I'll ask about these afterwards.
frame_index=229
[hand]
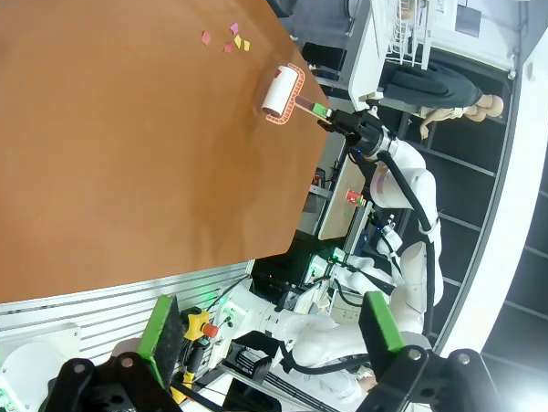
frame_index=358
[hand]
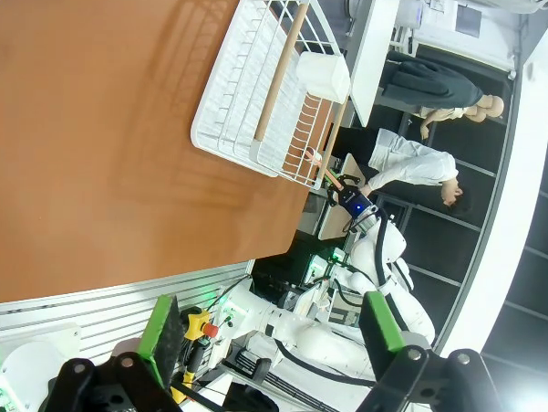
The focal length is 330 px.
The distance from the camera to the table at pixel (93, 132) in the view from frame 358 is 36.3 cm.
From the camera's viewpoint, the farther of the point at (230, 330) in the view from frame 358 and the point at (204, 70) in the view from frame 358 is the point at (230, 330) in the view from frame 358.
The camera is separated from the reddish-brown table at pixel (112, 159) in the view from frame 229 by 40.7 cm.
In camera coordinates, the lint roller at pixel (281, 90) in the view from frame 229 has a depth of 66.2 cm.
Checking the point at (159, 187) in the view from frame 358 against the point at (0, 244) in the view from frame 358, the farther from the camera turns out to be the point at (159, 187) in the view from frame 358.
